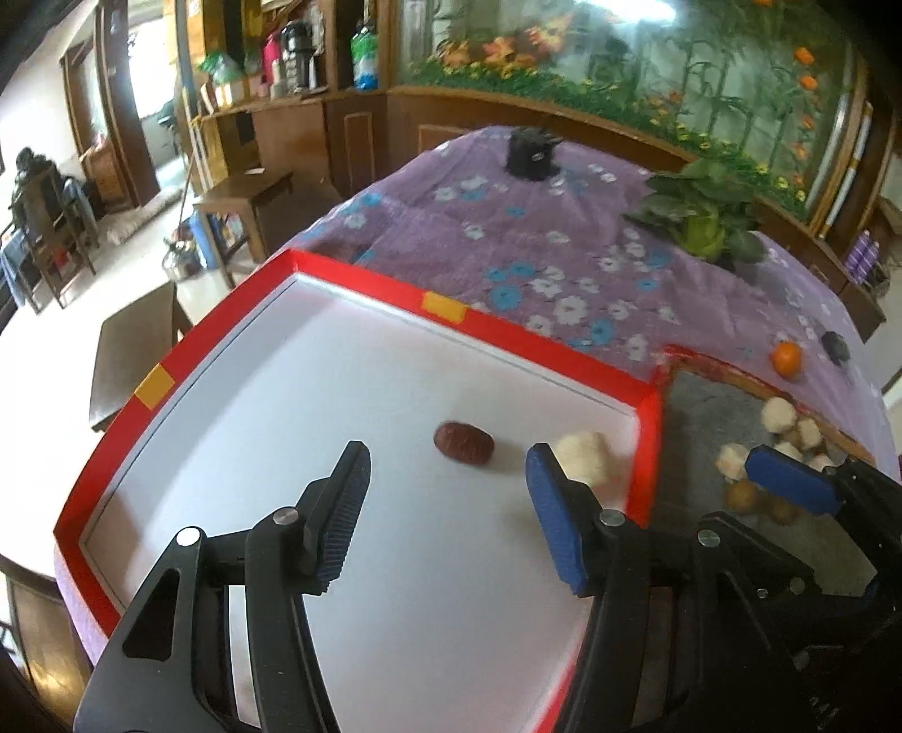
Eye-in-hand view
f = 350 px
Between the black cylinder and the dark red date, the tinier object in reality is the dark red date.
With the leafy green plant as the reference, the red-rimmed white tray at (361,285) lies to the left in the picture.
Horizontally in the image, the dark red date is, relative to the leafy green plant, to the left.
